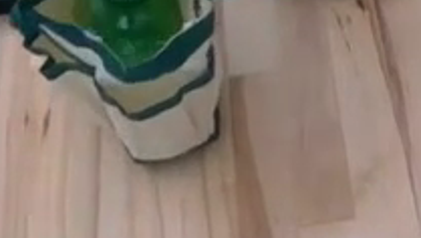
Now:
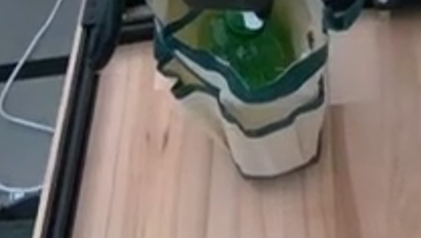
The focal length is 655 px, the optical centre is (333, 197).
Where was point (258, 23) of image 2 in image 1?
out of view
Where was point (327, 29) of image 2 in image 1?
out of view
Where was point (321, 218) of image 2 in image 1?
[223, 202]
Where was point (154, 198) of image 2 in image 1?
[36, 189]
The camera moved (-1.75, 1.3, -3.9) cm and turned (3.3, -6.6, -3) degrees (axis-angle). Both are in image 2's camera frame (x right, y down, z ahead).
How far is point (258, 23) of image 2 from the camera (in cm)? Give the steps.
Same point in image 1: out of view, so can't triangulate
Estimated depth ≈ 51.0 cm
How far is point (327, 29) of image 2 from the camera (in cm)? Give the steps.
Same point in image 1: out of view, so can't triangulate
Estimated depth ≈ 48.9 cm
